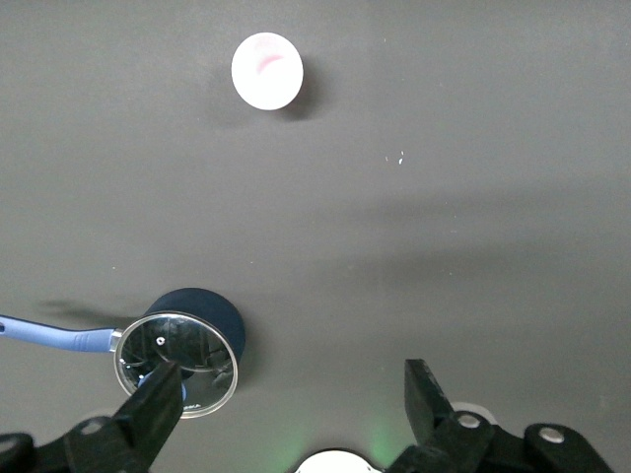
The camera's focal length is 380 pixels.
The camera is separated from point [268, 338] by 606 mm.
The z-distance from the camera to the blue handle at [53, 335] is 517 mm.
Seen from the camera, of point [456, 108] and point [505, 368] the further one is point [505, 368].
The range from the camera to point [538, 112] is 486 mm.
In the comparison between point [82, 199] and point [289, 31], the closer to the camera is point [289, 31].
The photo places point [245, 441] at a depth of 677 mm.
